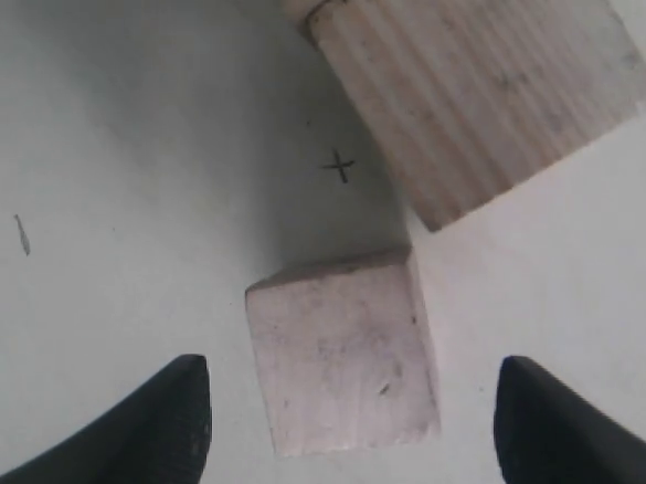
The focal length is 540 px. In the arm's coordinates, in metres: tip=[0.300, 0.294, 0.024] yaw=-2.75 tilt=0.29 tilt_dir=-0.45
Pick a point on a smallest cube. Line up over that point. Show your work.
Smallest cube: at (342, 355)
Going straight down, the gripper lands at: (350, 385)
Offset right in the picture ≈ -0.003 m
Offset up in the picture ≈ 0.007 m
Picture right, in the arm's axes = (cos(yaw), sin(yaw)) = (cos(-2.75), sin(-2.75)) = (-0.924, -0.382)
Picture up, in the arm's axes = (-sin(yaw), cos(yaw)) = (0.382, -0.924)
Move = offset right × picture right + offset up × picture up = -0.003 × (-0.924, -0.382) + 0.007 × (0.382, -0.924) = (0.005, -0.005) m
New position = tip + move = (0.300, 0.294) + (0.005, -0.005) = (0.305, 0.289) m
Distance to move = √(0.005² + (-0.005)²) = 0.007 m
Lined up to begin with (within 0.02 m)? 0.007 < 0.02, so yes
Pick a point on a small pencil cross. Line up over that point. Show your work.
Small pencil cross: at (340, 166)
Going straight down, the gripper lands at: (350, 385)
Offset right in the picture ≈ -0.012 m
Offset up in the picture ≈ 0.048 m
Picture right, in the arm's axes = (cos(yaw), sin(yaw)) = (cos(-2.75), sin(-2.75)) = (-0.924, -0.382)
Picture up, in the arm's axes = (-sin(yaw), cos(yaw)) = (0.382, -0.924)
Move = offset right × picture right + offset up × picture up = -0.012 × (-0.924, -0.382) + 0.048 × (0.382, -0.924) = (0.029, -0.040) m
New position = tip + move = (0.300, 0.294) + (0.029, -0.040) = (0.329, 0.254) m
Distance to move = √(0.029² + (-0.040)²) = 0.049 m
Lined up to begin with (within 0.02 m)? 0.049 ≥ 0.02, so no
